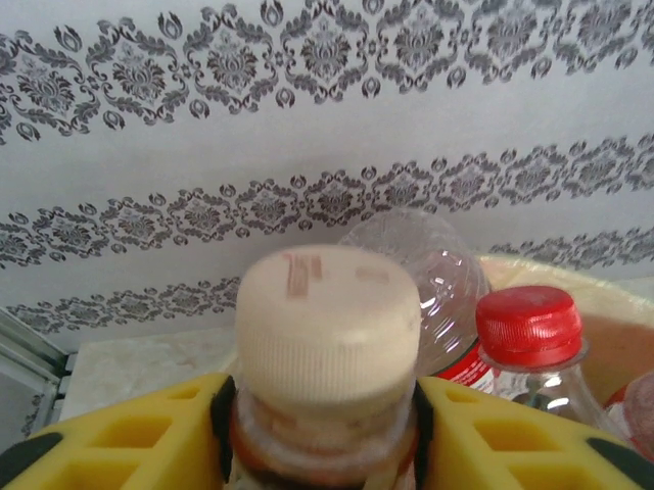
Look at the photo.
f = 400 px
Checking the cream-capped bottle @ (327, 322) against the spot at (457, 213), the farther from the camera turns out to be the spot at (457, 213).
Relative to the camera, the red-capped bottle @ (530, 325) sits at a depth of 12 cm.
By my estimate, the spot at (309, 371) is 7 cm from the camera.
The camera is separated from the spot at (93, 394) by 48 cm.
From the red-capped bottle @ (530, 325) to the spot at (295, 104) it is 22 cm.
Seen from the camera, of the spot at (21, 268) and the spot at (242, 39) the further one is the spot at (21, 268).
